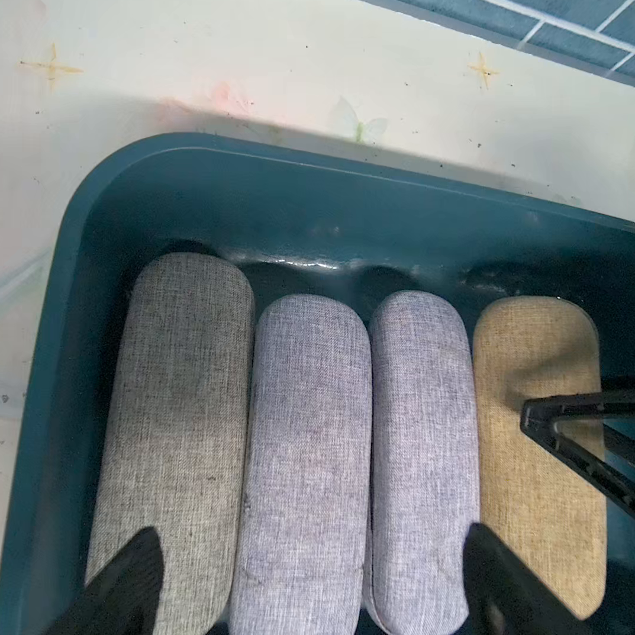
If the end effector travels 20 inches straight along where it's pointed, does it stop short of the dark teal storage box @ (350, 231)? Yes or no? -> No.
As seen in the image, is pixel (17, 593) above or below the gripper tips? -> Below.
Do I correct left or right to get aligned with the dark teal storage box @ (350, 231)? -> Right!
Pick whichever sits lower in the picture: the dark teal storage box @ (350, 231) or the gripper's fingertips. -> The gripper's fingertips.
